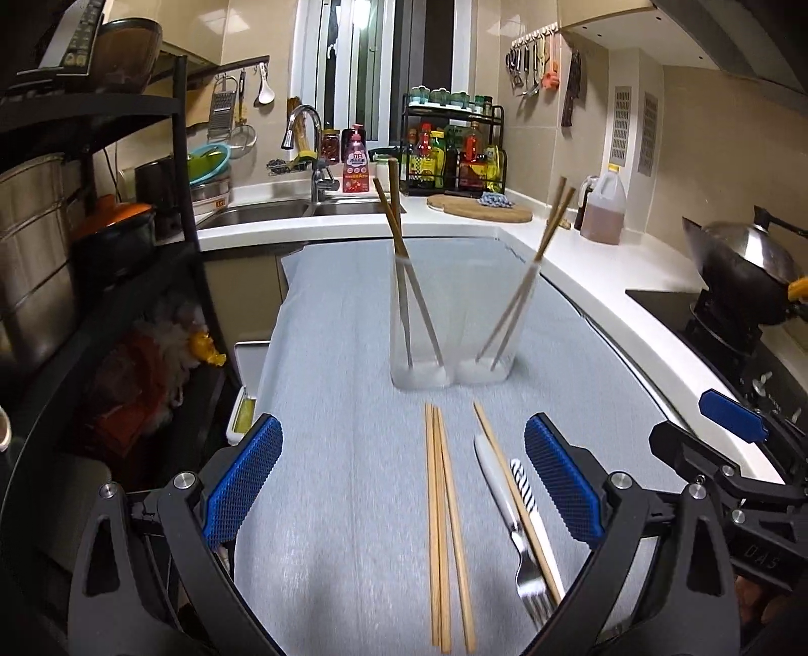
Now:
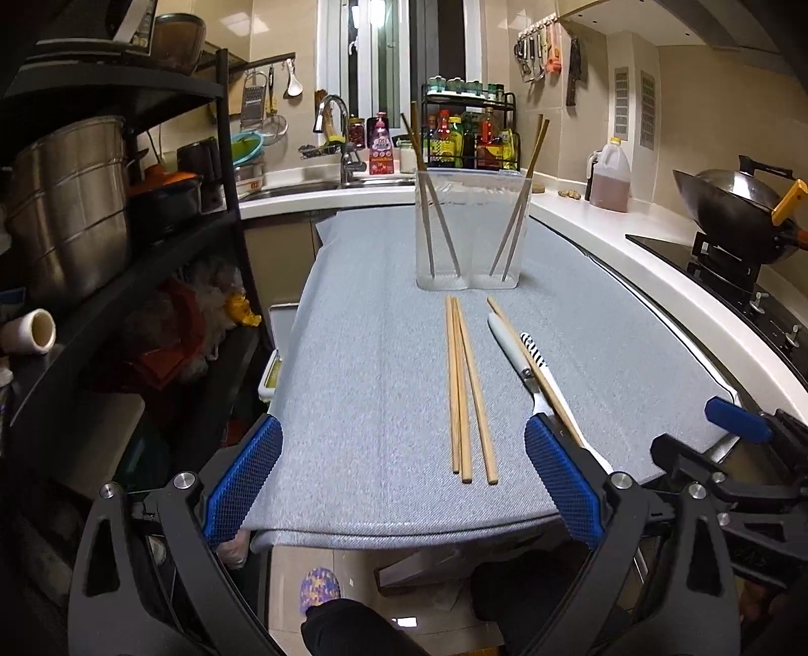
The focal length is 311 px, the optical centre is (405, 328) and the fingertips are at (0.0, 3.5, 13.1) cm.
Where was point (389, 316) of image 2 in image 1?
[359, 439]
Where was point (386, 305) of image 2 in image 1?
[355, 419]
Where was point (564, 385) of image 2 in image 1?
[553, 531]
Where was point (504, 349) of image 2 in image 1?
[492, 490]
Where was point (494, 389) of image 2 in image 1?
[478, 547]
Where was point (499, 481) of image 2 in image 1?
[477, 649]
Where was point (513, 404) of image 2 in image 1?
[498, 563]
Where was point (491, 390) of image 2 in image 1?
[475, 548]
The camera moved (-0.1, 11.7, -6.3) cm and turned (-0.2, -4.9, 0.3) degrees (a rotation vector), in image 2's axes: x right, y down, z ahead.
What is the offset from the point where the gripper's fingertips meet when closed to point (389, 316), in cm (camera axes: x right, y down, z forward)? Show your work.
Match in image 1: (359, 439)
Lens distortion: small
Without the rotation = (359, 439) rotated by (0.2, 4.9, -0.3) degrees = (387, 437)
Shift in y = 437 − 316 = 121 px
Pixels from centre = 437 − 328 = 109 px
Depth = (focal length × move down − pixels from centre × move ahead) ÷ shift = (311 × 11.7 − 109 × (-6.3)) ÷ 121 = (3638.7 − (-686.7)) ÷ 121 = 4325.4 ÷ 121 = 35.7 cm
Right of the camera = (x − centre x) × depth ÷ focal length = (389 − 405) × 35.7 ÷ 311 = -1.8 cm
Down from the camera = (y − centre y) × depth ÷ focal length = (316 − 328) × 35.7 ÷ 311 = -1.4 cm
From the fingertips = (right, down, depth) − fingertips = (-1.8, -1.4, 35.7) − (0.0, 3.5, 13.1) = (-1.8, -4.9, 22.6) cm
If I closed now, would that point be between the fingertips? no
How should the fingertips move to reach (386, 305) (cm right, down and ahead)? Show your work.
Match in image 1: (355, 419)
Lens distortion: small
Without the rotation = (355, 419) rotated by (0.2, 4.9, -0.3) degrees = (382, 417)
Shift in y = 417 − 305 = 112 px
Pixels from centre = 417 − 328 = 89 px
Depth = (focal length × move down − pixels from centre × move ahead) ÷ shift = (311 × 11.7 − 89 × (-6.3)) ÷ 112 = (3638.7 − (-560.7)) ÷ 112 = 4199.4 ÷ 112 = 37.5 cm
Right of the camera = (x − centre x) × depth ÷ focal length = (386 − 405) × 37.5 ÷ 311 = -2.3 cm
Down from the camera = (y − centre y) × depth ÷ focal length = (305 − 328) × 37.5 ÷ 311 = -2.8 cm
From the fingertips = (right, down, depth) − fingertips = (-2.3, -2.8, 37.5) − (0.0, 3.5, 13.1) = (-2.3, -6.3, 24.4) cm
If I closed now, would that point be between the fingertips? no
